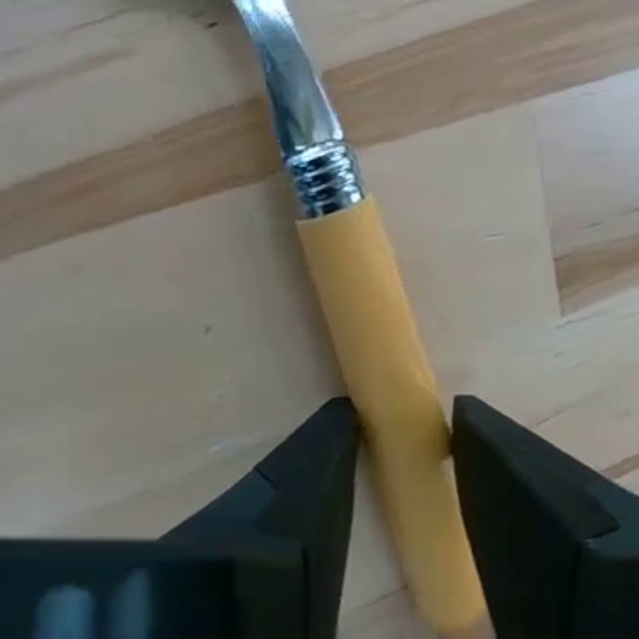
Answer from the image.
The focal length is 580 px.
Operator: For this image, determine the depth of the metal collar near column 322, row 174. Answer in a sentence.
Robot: As far as I can tell, the metal collar near column 322, row 174 is 8.7 centimetres from the camera.
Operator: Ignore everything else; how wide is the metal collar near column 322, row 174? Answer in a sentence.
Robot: Measured across, the metal collar near column 322, row 174 comes to 1.0 centimetres.
